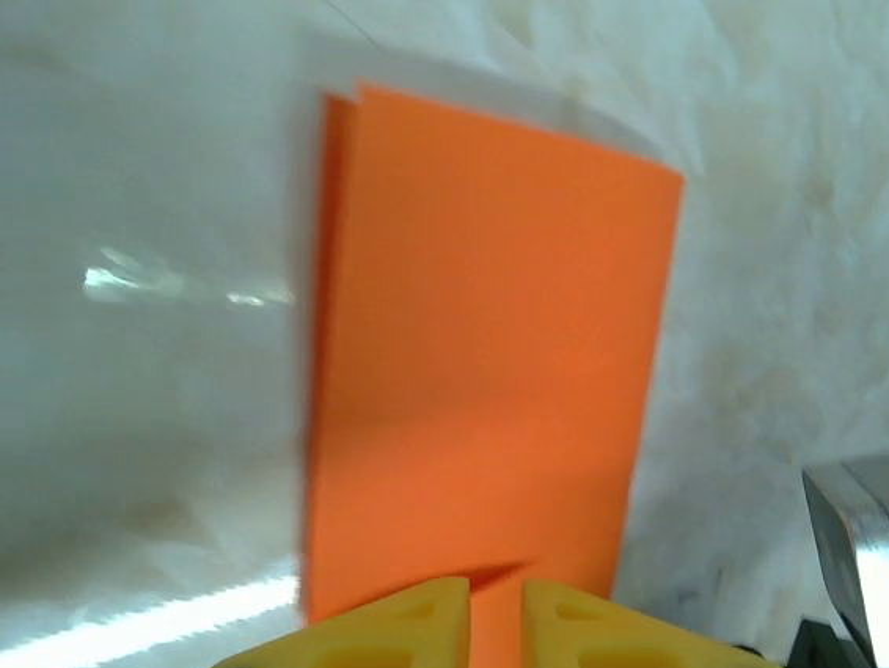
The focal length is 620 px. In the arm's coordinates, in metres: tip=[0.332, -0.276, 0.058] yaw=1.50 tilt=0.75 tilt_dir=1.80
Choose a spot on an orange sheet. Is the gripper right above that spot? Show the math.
Orange sheet: at (493, 263)
Where the gripper would land: (363, 517)
Offset right in the image ≈ 0.031 m
Offset up in the image ≈ 0.048 m
Image right, in the arm's axes = (cos(yaw), sin(yaw)) = (cos(1.50), sin(1.50)) = (0.071, 0.997)
Image up, in the arm's axes = (-sin(yaw), cos(yaw)) = (-0.997, 0.071)
Move = offset right * image right + offset up * image up = 0.031 * (0.071, 0.997) + 0.048 * (-0.997, 0.071) = (-0.046, 0.034) m
New position = tip + move = (0.332, -0.276) + (-0.046, 0.034) = (0.286, -0.242) m
Length of the move = sqrt((-0.046)^2 + 0.034^2) = 0.057 m
Lined up (within 0.02 m)? 0.057 >= 0.02, so no
